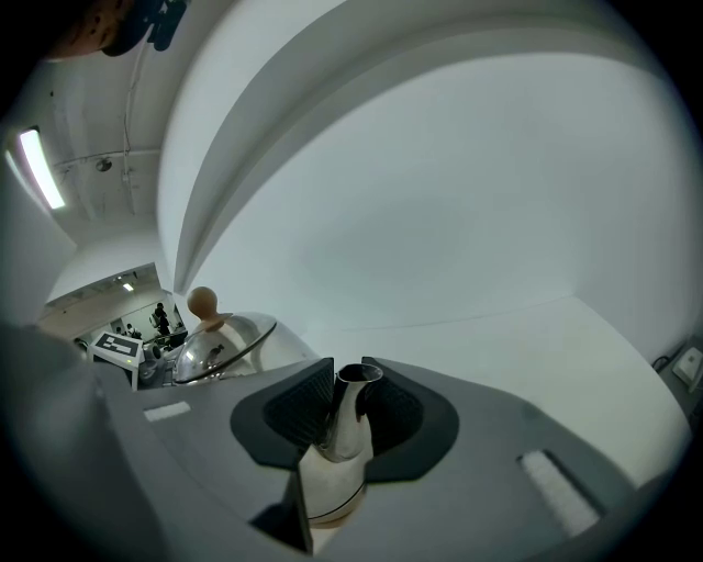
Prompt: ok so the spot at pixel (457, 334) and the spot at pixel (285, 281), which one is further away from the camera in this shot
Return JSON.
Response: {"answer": "spot at pixel (285, 281)"}

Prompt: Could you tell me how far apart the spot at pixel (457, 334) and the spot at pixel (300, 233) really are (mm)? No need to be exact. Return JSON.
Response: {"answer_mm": 480}

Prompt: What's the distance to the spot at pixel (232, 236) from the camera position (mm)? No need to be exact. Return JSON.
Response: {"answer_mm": 668}

